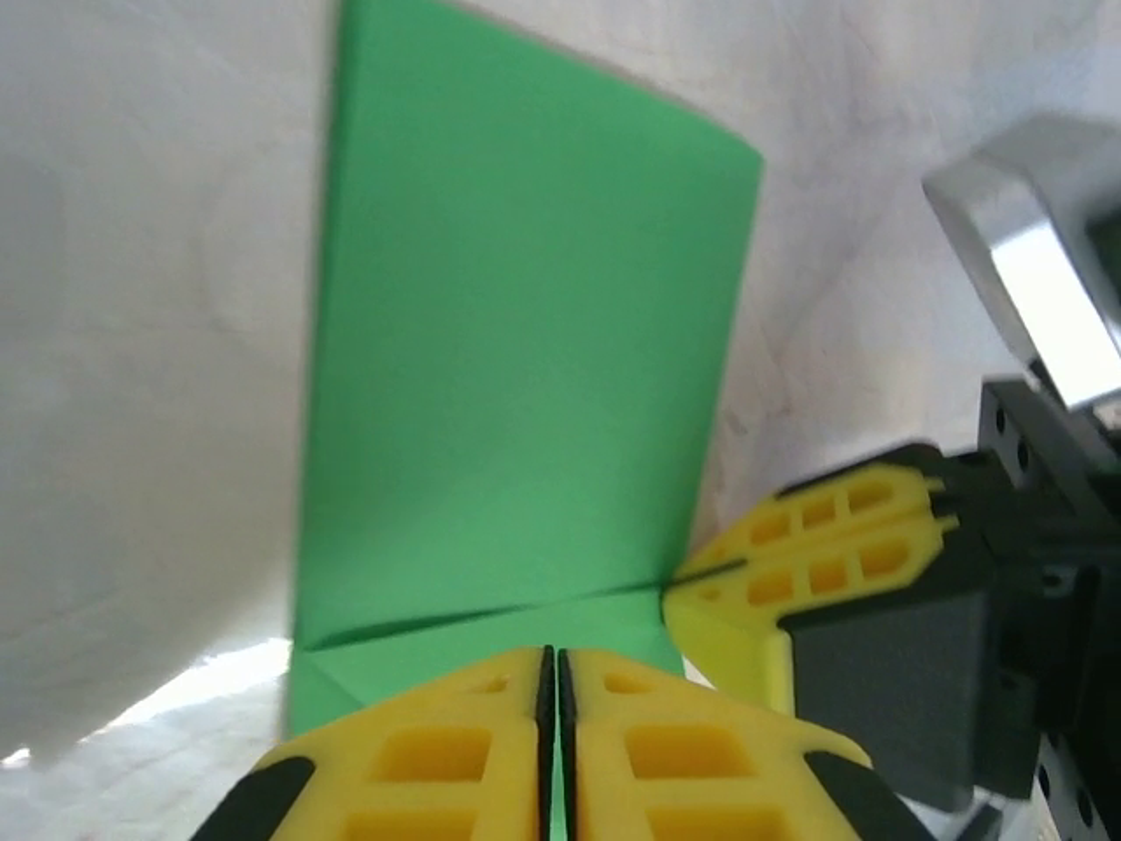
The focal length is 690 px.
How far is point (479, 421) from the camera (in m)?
0.122
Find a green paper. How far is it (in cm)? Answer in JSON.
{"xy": [535, 232], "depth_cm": 12.2}
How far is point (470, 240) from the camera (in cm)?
11.4
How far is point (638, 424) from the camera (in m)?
0.151
